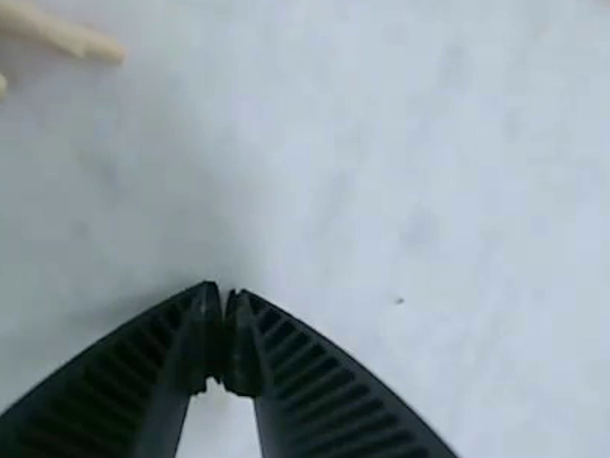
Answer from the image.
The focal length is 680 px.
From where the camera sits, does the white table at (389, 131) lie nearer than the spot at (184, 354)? no
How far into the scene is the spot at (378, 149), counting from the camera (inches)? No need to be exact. 6
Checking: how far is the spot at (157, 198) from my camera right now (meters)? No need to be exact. 0.14
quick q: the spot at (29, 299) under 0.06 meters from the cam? no
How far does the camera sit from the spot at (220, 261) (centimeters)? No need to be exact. 14
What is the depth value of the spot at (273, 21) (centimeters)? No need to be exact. 13
